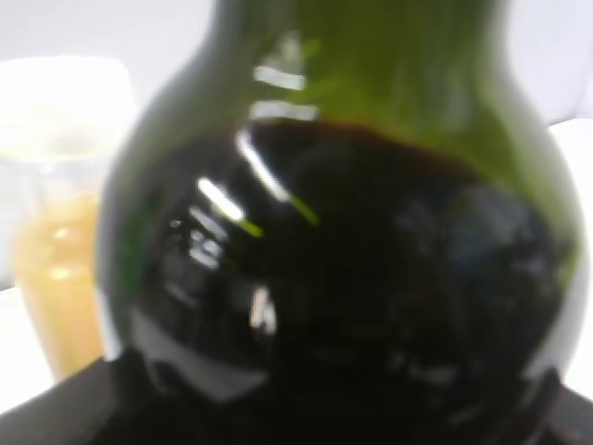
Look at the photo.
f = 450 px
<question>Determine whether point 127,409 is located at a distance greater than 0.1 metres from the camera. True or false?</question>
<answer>false</answer>
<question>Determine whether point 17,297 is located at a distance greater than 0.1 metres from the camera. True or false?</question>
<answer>true</answer>
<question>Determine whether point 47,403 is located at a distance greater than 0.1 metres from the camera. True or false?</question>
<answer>false</answer>
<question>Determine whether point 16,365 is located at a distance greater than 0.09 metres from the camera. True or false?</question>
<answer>true</answer>
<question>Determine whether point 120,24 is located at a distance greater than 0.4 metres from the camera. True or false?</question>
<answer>false</answer>
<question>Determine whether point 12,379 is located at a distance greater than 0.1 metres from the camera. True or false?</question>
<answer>true</answer>
